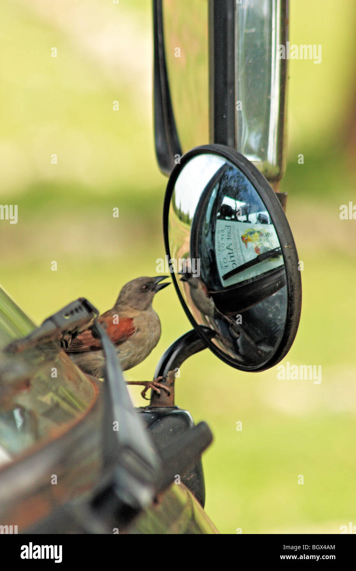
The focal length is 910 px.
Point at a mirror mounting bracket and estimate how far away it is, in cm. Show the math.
Location: (175, 363)
Endpoints: (151, 406), (199, 325)
Apparent size = √((199 − 151)² + (406 − 325)²) = 94 px
Actual size ≈ 7.0 cm
Depth = focal length × actual size ÷ apparent size = 910 × 7.0 ÷ 94 = 67.8 cm
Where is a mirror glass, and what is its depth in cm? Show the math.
Location: (228, 257)
Endpoints: (197, 155), (259, 369)
Apparent size = √((259 − 197)² + (369 − 155)²) = 223 px
Actual size ≈ 16.5 cm
Depth = focal length × actual size ÷ apparent size = 910 × 16.5 ÷ 223 = 67.3 cm
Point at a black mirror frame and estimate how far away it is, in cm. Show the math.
Location: (283, 240)
Endpoints: (218, 144), (279, 360)
Apparent size = √((279 − 218)² + (360 − 144)²) = 224 px
Actual size ≈ 15.0 cm
Depth = focal length × actual size ÷ apparent size = 910 × 15.0 ÷ 224 = 60.9 cm
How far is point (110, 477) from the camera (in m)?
0.396
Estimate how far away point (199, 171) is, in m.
0.680
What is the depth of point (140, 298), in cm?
97.9
